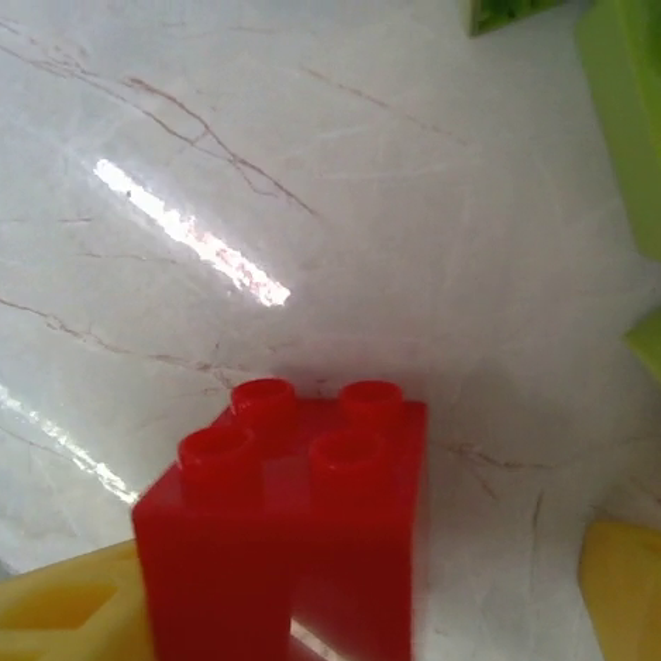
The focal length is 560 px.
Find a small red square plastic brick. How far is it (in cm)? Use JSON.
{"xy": [291, 550], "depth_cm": 5.9}
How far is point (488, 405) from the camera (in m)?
0.086
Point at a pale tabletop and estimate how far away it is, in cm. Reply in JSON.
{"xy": [162, 140], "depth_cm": 7.9}
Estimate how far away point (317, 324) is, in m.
0.085
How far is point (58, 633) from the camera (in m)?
0.059
